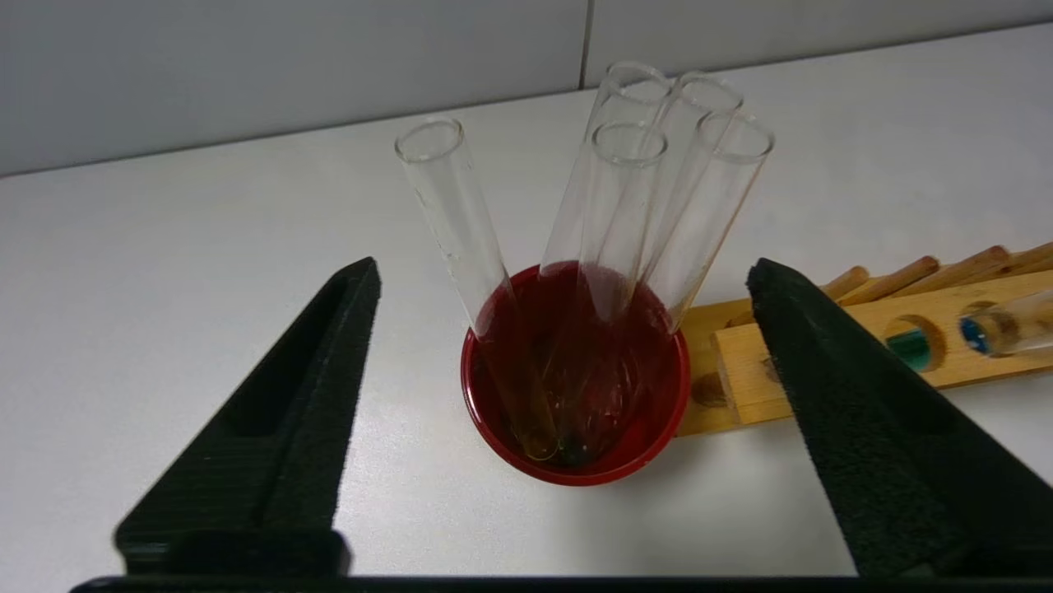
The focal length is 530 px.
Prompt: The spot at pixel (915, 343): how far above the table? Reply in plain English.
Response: Its height is 8.6 centimeters.

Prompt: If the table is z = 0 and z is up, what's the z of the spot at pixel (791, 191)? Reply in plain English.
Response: It's 0.0 centimeters up.

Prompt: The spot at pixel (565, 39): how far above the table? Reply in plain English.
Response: It's 3.9 centimeters up.

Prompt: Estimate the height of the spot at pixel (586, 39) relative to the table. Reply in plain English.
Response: It's 3.7 centimeters up.

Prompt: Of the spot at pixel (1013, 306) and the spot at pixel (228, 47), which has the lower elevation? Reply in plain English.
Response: It's the spot at pixel (228, 47).

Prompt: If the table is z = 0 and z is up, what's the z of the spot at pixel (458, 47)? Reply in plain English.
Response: It's 4.5 centimeters up.

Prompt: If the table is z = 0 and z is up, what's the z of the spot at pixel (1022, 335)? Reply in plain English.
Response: Its height is 9.6 centimeters.

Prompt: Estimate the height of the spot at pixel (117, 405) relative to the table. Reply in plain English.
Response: It's 0.0 centimeters up.

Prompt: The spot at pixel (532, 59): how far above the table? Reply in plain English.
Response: It's 2.8 centimeters up.

